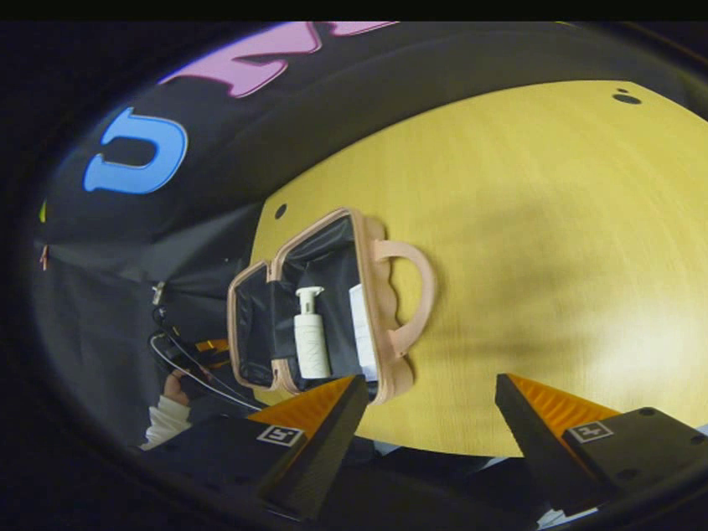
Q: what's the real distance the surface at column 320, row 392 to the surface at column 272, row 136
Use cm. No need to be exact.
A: 59 centimetres.
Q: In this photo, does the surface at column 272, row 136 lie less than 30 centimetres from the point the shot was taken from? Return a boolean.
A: False
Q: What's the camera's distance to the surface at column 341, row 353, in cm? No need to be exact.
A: 37 centimetres.
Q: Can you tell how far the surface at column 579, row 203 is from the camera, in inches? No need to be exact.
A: 8 inches.
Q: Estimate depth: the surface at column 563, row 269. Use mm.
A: 204 millimetres.
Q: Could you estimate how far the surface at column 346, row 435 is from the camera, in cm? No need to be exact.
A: 9 centimetres.
